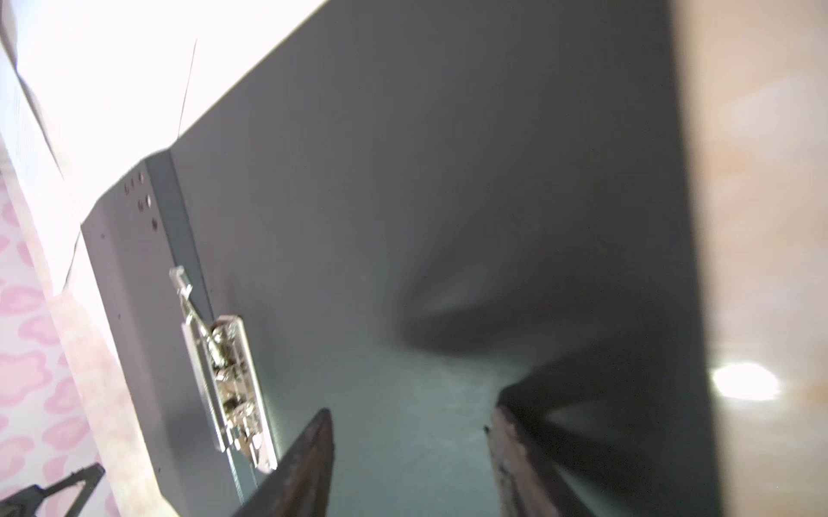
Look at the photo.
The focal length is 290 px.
- jaw tip to the metal clip distance: 6 inches
